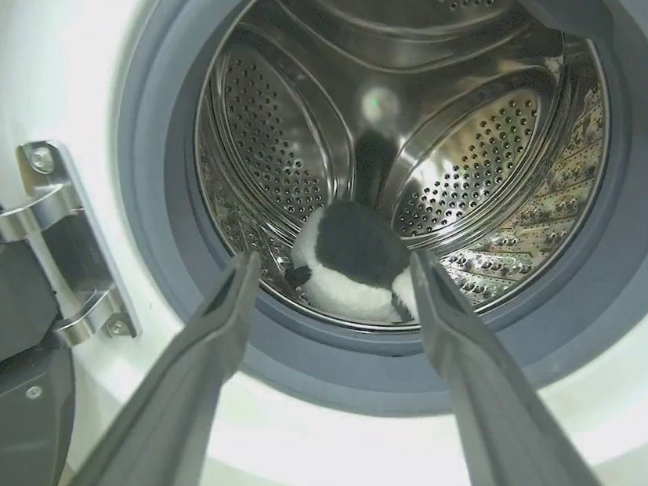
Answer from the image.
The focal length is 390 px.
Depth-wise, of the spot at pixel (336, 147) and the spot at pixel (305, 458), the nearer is the spot at pixel (305, 458).
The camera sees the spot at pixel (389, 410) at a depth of 11.9 in.
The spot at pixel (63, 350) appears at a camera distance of 9.7 in.
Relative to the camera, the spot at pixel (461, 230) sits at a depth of 25.0 in.
